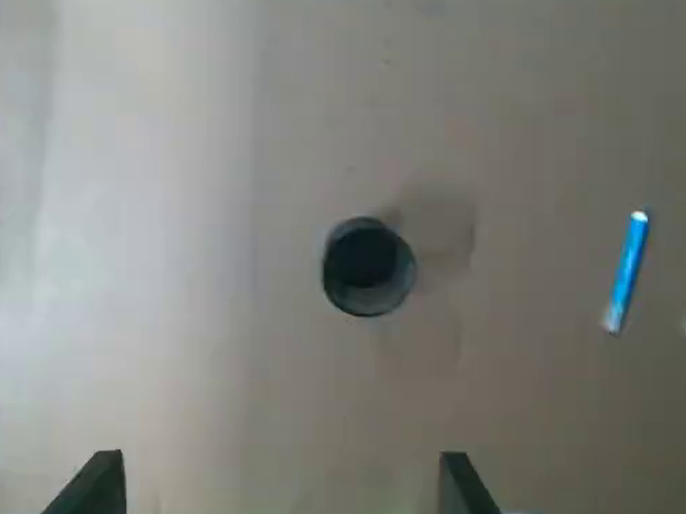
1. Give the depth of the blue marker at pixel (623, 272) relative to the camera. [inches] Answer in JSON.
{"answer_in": 24.0}
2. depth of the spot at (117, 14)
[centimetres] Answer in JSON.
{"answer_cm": 55.2}
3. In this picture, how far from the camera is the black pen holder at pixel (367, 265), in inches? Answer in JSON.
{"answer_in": 23.3}
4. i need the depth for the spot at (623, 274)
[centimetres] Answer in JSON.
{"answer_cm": 61.0}
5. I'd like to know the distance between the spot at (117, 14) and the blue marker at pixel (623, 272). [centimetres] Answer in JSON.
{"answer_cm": 61.9}
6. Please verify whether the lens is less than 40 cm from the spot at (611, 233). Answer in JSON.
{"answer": false}
